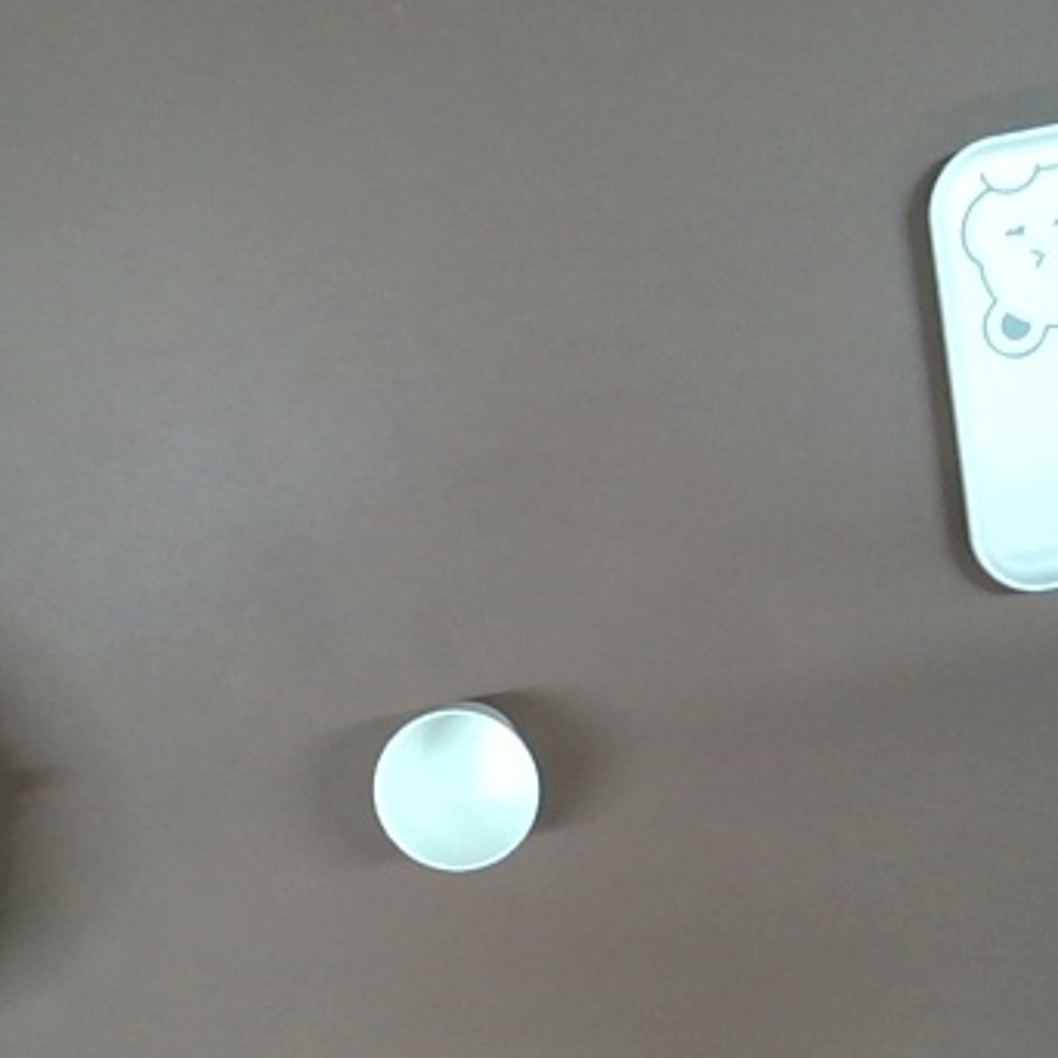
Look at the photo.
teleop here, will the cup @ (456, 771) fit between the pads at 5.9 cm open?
no

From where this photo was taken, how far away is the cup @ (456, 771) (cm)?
57.8 cm

